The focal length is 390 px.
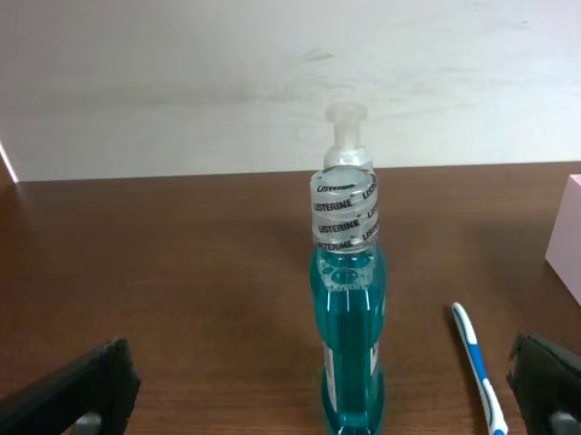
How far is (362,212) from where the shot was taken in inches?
6.67

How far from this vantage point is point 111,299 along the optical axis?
0.398 metres

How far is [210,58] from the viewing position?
1.858 feet

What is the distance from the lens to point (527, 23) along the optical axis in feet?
1.604

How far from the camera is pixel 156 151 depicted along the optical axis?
2.128 ft

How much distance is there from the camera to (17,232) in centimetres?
53.8

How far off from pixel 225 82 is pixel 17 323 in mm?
386

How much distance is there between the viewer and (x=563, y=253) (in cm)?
34.1

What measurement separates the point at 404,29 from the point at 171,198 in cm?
40.2

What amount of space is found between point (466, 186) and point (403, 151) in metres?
0.117

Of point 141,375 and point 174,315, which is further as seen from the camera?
point 174,315

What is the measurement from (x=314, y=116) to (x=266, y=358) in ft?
1.270

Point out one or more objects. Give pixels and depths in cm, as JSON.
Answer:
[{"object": "teal mouthwash bottle", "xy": [345, 301], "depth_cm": 17.4}]

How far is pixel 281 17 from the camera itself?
52.8 cm

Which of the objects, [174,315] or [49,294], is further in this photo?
[49,294]

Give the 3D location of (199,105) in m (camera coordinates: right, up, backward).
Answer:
(-0.135, 0.167, -0.602)

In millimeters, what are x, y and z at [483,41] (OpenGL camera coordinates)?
(262, 239, -507)

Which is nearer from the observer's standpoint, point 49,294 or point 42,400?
point 42,400
